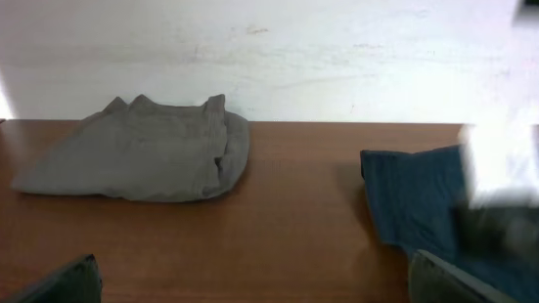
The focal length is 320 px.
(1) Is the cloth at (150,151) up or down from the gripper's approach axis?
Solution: down
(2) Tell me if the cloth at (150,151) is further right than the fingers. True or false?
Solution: false
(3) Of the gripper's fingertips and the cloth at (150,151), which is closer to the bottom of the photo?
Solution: the gripper's fingertips
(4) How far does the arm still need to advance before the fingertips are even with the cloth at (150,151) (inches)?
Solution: 14.0 inches
